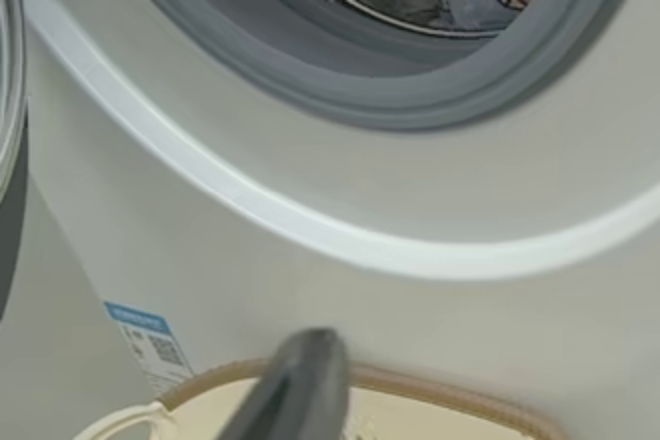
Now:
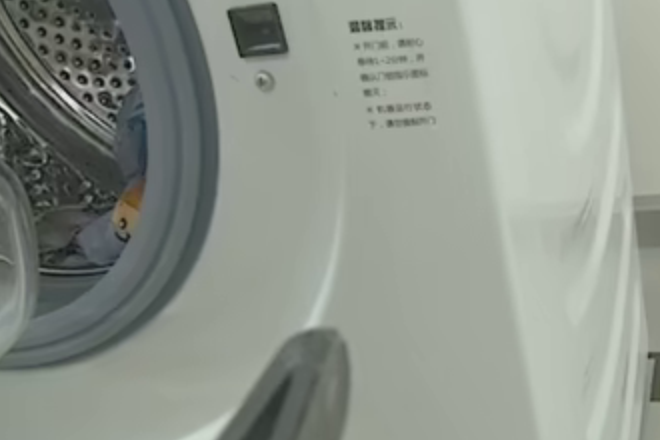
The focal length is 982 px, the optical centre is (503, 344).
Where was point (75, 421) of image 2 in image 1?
[431, 198]
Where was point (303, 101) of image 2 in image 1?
out of view
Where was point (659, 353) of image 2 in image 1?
out of view
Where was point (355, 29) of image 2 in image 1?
out of view
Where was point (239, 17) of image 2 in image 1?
out of view
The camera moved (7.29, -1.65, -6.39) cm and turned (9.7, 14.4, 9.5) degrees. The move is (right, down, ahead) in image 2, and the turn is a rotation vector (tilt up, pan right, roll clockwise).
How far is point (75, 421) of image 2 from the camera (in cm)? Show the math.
In image 1: (431, 198)
Lens distortion: small
With the camera's turn undone = (431, 198) rotated by (-9.7, -14.4, -9.5) degrees = (165, 398)
Shift in x = 165 − 75 = 90 px
Pixels from centre = 165 − 503 = -338 px
Depth = (focal length × move right − pixels from centre × move ahead) / shift = (982 × 7.29 − (-338) × (-6.39)) / 90 = (7158.78 − 2159.82) / 90 = 4998.96 / 90 = 55.5 cm
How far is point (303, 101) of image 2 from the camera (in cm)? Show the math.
In image 1: out of view, so can't triangulate
Depth ≈ 42.4 cm
